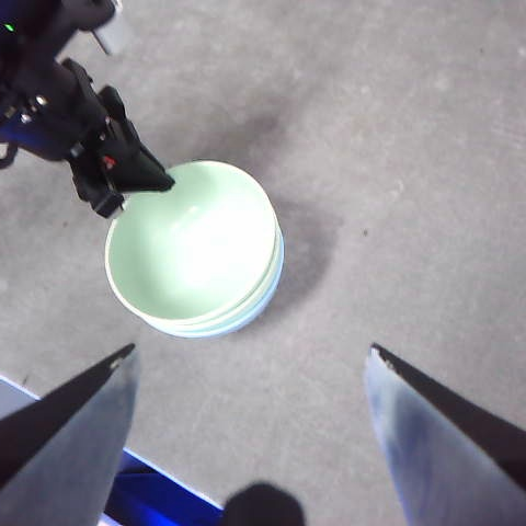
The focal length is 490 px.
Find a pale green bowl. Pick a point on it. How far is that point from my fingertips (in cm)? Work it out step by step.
Where the fingertips would meet: pixel (253, 356), depth: about 13.4 cm
Pale green bowl: pixel (191, 249), depth: about 42.8 cm
Ahead = object depth - fingertip depth = 42.8 - 13.4 = 29.4 cm
Right of the fingertips: about -5.5 cm
Down from the fingertips: about -3.6 cm
Distance = sqrt(ahead^2 + right^2 + down^2) = sqrt(29.4^2 + (-5.5)^2 + (-3.6)^2) = 30.1 cm
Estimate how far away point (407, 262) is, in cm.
42.3
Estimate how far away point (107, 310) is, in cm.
45.5
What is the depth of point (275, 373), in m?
0.404
